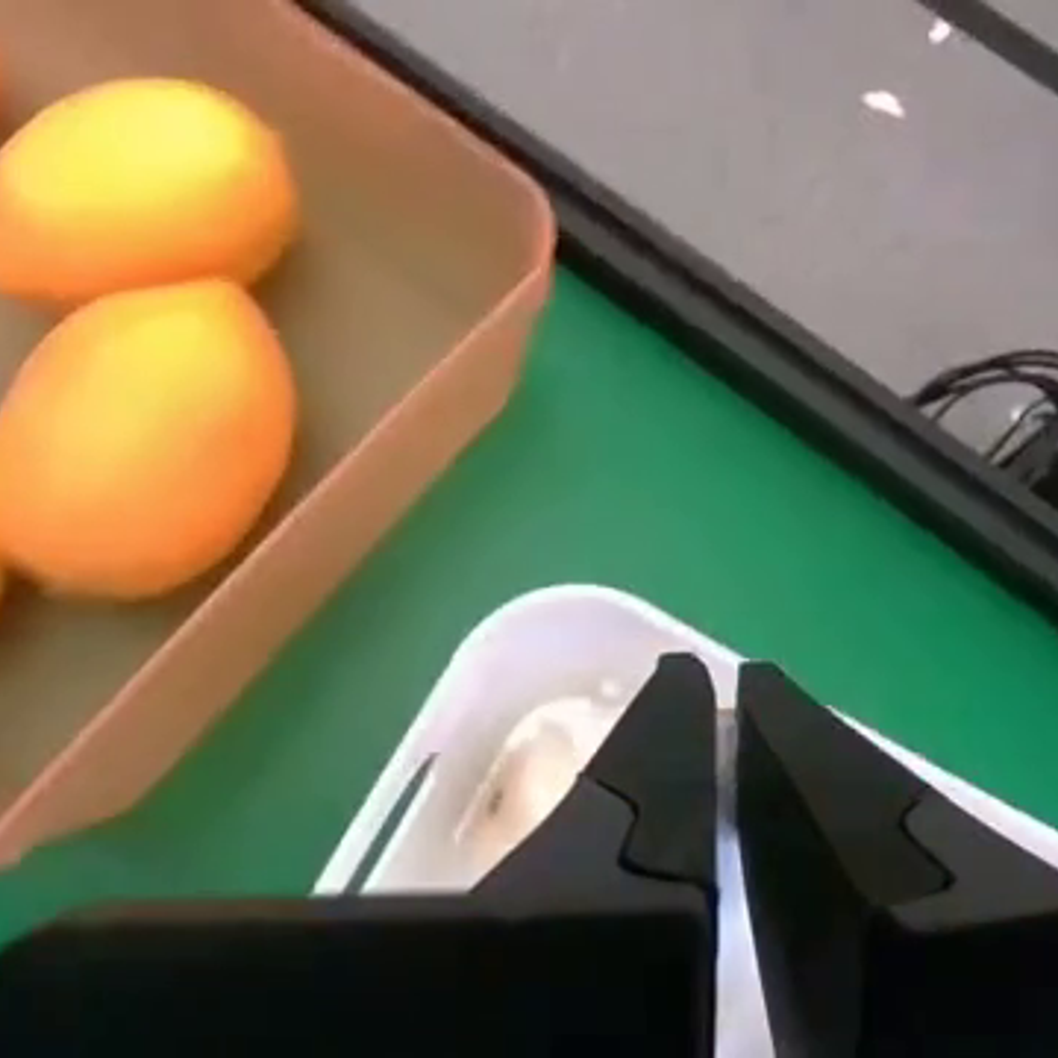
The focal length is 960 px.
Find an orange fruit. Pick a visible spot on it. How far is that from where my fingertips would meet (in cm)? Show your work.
Where the fingertips would meet: at (737, 696), depth ≈ 10.9 cm
Orange fruit: at (136, 439), depth ≈ 19.8 cm
Forward = object depth - fingertip depth = 19.8 - 10.9 = 8.9 cm
Right of the fingertips ≈ -11.6 cm
Down from the fingertips ≈ -3.8 cm
Straight-line distance = √(forward² + right² + down²) = √(8.9² + (-11.6)² + (-3.8)²) = 15.1 cm
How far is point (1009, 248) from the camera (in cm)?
134.6
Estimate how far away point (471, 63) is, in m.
1.35
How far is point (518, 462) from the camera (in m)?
0.26
